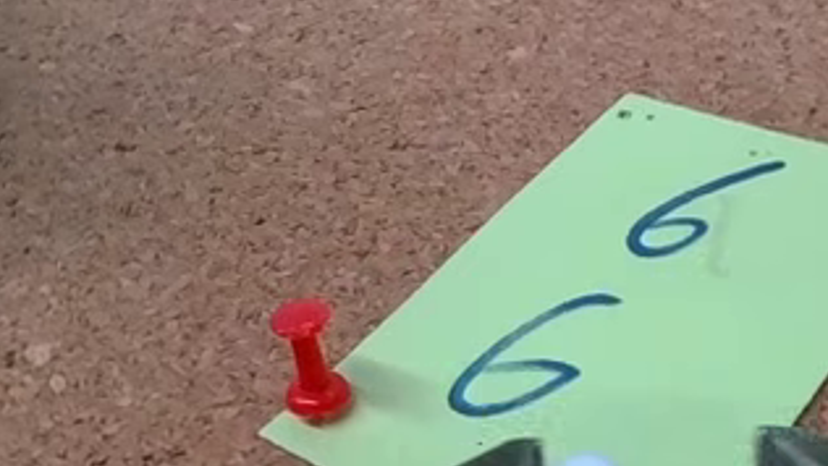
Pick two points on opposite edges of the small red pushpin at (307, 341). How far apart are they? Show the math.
Physical span: about 1.4 cm
Opposite edges: (299, 298), (322, 419)
Span in pixels = sqrt((322 - 299)^2 + (419 - 298)^2) = 123 px
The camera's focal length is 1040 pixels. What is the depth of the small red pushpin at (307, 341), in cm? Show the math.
Distance from the camera = focal length * physical span / span in pixels = 1040 * 1.4 / 123 = 11.8 cm
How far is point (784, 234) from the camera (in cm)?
13.3
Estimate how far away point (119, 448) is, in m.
0.124
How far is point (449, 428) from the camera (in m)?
0.119
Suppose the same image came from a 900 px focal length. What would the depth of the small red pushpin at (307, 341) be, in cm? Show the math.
Distance from the camera = focal length * physical span / span in pixels = 900 * 1.4 / 123 = 10.2 cm
